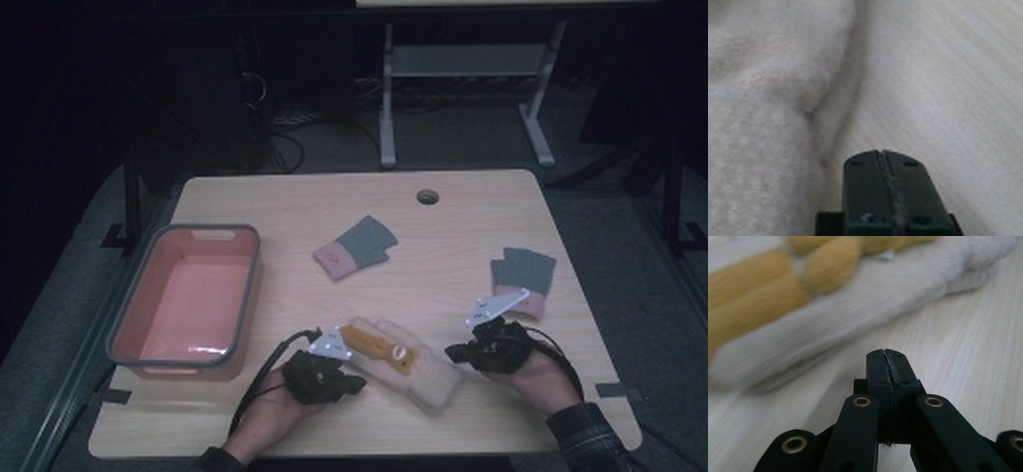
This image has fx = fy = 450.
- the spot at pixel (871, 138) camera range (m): 0.137
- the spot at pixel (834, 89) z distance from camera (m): 0.142
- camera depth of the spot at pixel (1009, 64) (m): 0.145
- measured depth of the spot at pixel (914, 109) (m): 0.140
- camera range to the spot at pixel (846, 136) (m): 0.137
